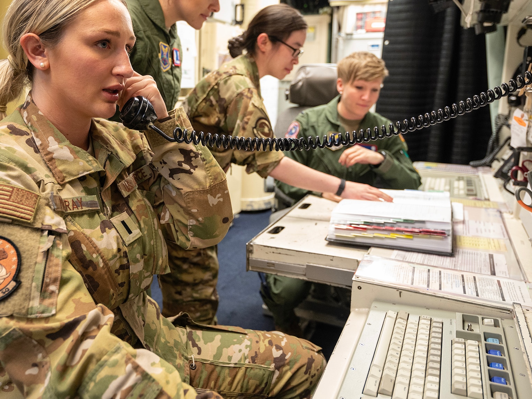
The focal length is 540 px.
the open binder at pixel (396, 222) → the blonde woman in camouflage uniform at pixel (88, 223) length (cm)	73.4
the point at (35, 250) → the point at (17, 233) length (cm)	3.6
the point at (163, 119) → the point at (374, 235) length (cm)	56.3
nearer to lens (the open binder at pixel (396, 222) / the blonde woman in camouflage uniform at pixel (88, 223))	blonde woman in camouflage uniform
